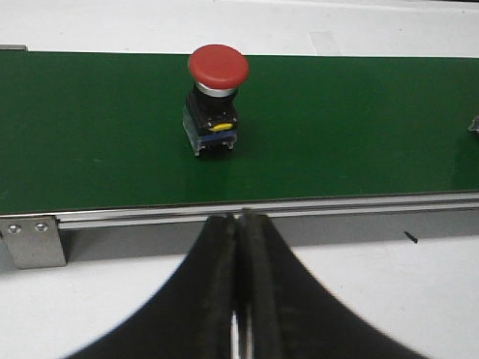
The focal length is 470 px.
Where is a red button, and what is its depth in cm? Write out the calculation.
Pixel: (218, 66)
Edges: (189, 67), (248, 67)
Apparent size = 248 − 189 = 59 px
Actual size ≈ 3.7 cm
Depth = focal length × actual size ÷ apparent size = 470 × 3.7 ÷ 59 = 29.5 cm
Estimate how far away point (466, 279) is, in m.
0.385
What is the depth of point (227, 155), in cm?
34.3
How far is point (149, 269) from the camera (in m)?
0.351
